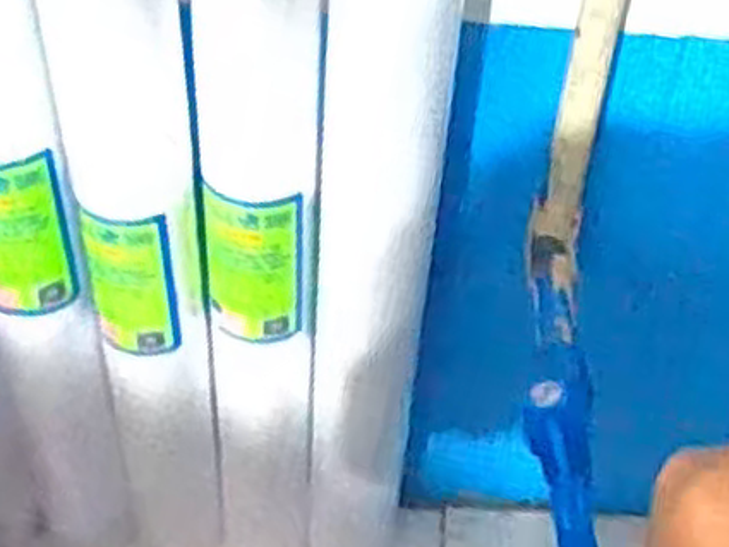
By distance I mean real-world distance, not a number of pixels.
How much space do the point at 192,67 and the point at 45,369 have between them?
0.24m

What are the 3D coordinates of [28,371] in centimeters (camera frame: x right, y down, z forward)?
(-19.6, 5.6, 71.4)

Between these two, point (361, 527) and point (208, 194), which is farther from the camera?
point (361, 527)

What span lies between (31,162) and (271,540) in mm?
350

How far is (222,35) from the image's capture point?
55.2cm

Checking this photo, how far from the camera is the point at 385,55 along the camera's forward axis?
54.5 cm

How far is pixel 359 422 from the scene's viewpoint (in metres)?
0.73

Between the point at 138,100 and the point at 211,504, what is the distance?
0.36 metres

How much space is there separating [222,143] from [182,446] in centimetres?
25.1

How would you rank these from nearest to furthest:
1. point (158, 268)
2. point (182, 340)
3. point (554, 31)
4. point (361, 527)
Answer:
1. point (554, 31)
2. point (158, 268)
3. point (182, 340)
4. point (361, 527)

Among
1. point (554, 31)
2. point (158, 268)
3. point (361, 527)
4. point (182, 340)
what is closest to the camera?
point (554, 31)

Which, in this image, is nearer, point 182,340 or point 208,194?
point 208,194

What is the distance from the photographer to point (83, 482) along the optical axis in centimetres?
80.2

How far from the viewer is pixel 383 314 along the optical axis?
2.146 feet

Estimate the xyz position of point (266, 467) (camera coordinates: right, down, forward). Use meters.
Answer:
(-0.064, 0.127, 0.796)

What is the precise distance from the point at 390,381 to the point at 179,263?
0.507 feet

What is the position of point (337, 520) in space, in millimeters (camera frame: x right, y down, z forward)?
(-18, 167, 822)

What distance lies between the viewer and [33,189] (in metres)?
0.61

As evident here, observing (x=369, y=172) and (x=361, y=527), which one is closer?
(x=369, y=172)

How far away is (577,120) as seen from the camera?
0.59 m

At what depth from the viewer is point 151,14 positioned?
20.47 inches

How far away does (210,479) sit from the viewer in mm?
801

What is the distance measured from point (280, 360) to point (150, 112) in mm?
214
